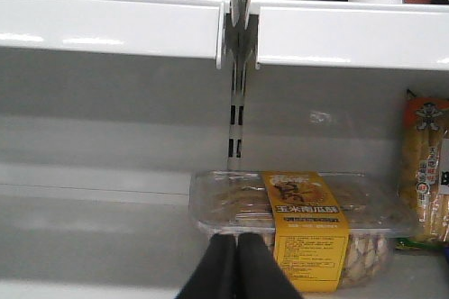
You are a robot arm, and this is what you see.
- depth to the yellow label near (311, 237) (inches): 17
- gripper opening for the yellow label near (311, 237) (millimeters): 72
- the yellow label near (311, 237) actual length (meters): 0.14
